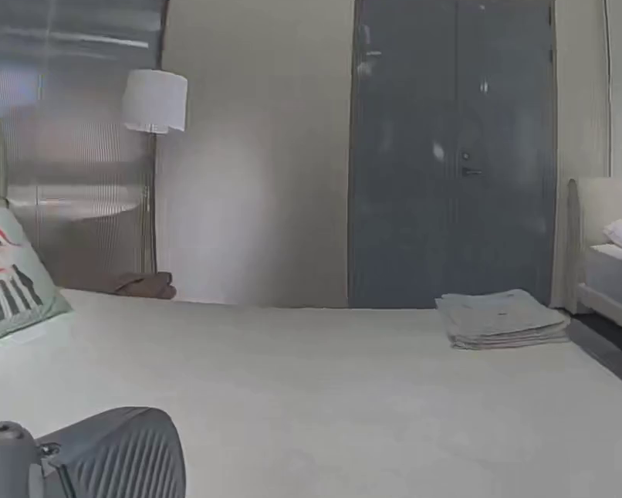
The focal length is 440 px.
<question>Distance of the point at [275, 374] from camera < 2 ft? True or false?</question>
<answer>False</answer>
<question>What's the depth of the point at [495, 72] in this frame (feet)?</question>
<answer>About 8.6 ft.</answer>
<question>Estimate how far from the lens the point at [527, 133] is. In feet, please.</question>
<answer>The camera is 8.7 ft from the point at [527, 133].</answer>
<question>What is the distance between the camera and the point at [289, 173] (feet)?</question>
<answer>I'd estimate 9.5 ft.</answer>
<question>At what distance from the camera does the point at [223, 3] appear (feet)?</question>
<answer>Somewhere near 9.2 ft.</answer>
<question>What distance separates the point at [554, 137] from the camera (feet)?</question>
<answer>Roughly 8.6 ft.</answer>
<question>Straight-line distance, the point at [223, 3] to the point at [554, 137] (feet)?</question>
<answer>Around 8.4 ft, point to point.</answer>
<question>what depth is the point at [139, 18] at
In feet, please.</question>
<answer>8.3 ft, roughly.</answer>
